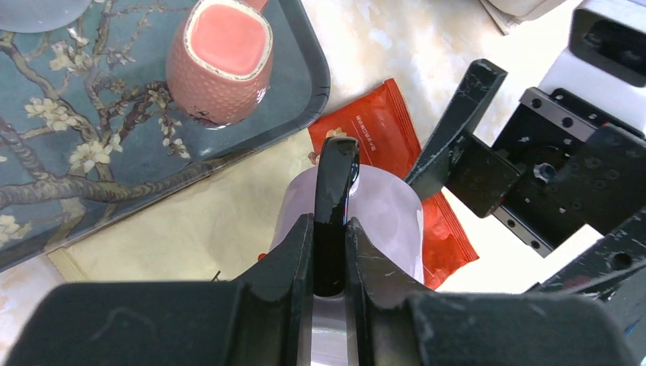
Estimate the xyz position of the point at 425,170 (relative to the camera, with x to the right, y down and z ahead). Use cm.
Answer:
(6.3, -0.8, 21.4)

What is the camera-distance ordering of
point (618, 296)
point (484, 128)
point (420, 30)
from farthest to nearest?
1. point (618, 296)
2. point (484, 128)
3. point (420, 30)

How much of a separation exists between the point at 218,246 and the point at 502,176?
20.0cm

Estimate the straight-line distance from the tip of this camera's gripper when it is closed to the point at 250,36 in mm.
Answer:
110

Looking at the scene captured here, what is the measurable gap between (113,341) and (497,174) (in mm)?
232

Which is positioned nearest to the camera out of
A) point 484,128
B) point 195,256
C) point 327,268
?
point 327,268

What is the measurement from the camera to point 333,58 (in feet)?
0.962

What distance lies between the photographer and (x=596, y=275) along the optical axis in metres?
0.157

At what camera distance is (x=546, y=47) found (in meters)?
0.397

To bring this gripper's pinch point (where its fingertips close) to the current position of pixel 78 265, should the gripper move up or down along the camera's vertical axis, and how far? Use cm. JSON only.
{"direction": "down", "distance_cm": 3.4}

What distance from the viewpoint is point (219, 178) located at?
241 millimetres

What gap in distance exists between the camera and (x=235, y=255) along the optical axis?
237 millimetres

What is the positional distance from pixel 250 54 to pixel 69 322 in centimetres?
16.6

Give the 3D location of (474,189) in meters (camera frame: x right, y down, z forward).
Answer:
(0.106, 0.005, 0.238)

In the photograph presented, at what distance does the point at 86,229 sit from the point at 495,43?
421 millimetres

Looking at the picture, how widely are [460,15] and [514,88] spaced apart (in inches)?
4.18

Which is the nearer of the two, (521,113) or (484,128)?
(521,113)

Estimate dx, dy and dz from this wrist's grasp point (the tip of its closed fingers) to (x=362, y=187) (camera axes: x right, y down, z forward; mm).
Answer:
(18, -17, 19)

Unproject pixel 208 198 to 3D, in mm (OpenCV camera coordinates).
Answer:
(-86, 11, 235)

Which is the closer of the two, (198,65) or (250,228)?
(198,65)

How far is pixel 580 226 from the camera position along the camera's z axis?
0.628ft

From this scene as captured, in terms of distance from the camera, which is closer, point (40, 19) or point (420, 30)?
point (40, 19)

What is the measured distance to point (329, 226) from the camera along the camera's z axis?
0.121 m

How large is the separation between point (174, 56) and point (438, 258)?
26.9cm

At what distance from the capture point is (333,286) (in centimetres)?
11.7

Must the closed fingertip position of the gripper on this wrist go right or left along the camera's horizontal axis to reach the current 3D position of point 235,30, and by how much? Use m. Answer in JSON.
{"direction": "left", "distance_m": 0.049}

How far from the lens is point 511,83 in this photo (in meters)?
0.376
